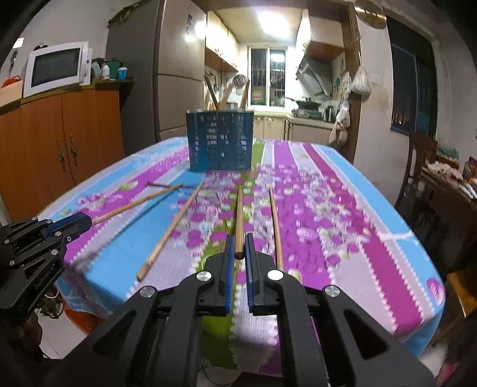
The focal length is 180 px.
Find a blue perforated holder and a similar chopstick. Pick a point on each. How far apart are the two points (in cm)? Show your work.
Blue perforated holder: at (221, 137), depth ≈ 37.3 cm
Similar chopstick: at (151, 258), depth ≈ 17.6 cm
Offset across the image ≈ 20.2 cm
Depth offset = 37.3 − 17.6 = 19.7 cm
Distance = √(offset across the image² + depth offset²) = √(20.2² + 19.7²) = 28.2 cm
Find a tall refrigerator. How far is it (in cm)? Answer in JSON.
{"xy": [156, 105], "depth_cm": 87.8}
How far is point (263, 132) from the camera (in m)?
3.110
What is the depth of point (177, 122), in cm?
107.1
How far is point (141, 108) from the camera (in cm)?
90.7
